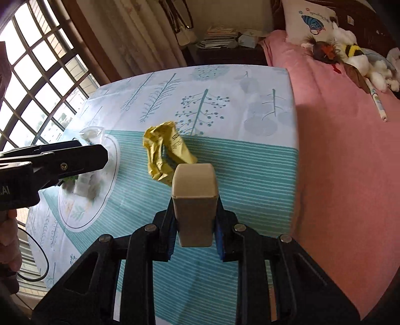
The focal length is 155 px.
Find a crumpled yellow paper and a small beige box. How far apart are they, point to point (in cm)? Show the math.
Crumpled yellow paper: pixel (155, 143), depth ≈ 15.8 cm
Small beige box: pixel (195, 185), depth ≈ 8.7 cm
Offset across the image ≈ 5.2 cm
Depth offset = 15.8 - 8.7 = 7.1 cm
Total distance = sqrt(offset across the image^2 + depth offset^2) = sqrt(5.2^2 + 7.1^2) = 8.8 cm
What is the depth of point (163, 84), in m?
0.320
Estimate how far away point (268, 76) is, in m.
0.243
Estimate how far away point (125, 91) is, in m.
0.376
